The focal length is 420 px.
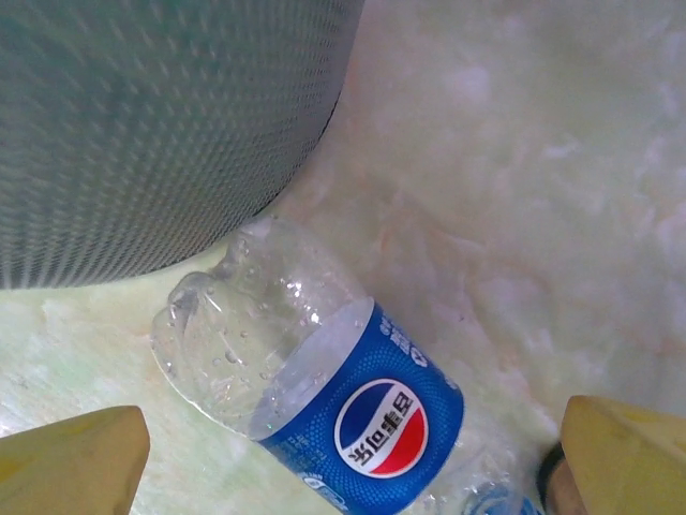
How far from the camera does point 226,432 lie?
0.164 m

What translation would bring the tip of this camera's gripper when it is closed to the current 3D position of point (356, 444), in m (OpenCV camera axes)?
(0.001, 0.013, 0.018)

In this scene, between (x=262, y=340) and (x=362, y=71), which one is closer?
(x=262, y=340)

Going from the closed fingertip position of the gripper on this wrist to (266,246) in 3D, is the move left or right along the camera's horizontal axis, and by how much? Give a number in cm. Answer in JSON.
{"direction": "left", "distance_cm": 2.3}

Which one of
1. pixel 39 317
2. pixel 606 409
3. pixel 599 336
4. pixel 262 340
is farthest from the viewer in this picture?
pixel 599 336

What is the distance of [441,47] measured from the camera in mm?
186

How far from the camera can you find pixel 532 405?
17.7 centimetres

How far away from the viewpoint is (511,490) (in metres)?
0.170

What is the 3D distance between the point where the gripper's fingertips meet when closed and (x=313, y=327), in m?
0.027

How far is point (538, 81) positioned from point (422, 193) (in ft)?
0.253

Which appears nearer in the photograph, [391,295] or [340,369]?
[340,369]

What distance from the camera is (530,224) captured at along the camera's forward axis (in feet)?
0.601

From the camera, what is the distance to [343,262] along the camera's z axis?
6.85 inches

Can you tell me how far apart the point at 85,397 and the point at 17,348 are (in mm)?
32

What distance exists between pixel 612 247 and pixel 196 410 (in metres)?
0.192

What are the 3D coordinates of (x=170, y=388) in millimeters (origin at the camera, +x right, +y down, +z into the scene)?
(-69, 51, 163)

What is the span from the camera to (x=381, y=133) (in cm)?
18.0

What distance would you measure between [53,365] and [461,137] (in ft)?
0.626

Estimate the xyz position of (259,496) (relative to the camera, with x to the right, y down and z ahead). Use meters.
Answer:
(-0.034, 0.094, 0.163)

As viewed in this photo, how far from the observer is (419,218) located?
0.179 meters

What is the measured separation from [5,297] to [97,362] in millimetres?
43

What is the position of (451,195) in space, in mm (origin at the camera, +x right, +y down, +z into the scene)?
(46, -27, 181)

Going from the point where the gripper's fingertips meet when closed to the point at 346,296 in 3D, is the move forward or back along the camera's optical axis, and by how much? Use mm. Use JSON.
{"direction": "forward", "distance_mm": 25}

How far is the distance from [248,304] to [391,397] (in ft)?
0.153

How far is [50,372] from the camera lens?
15.9 cm

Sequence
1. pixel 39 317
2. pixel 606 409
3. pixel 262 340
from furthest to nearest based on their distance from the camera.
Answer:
pixel 39 317, pixel 262 340, pixel 606 409
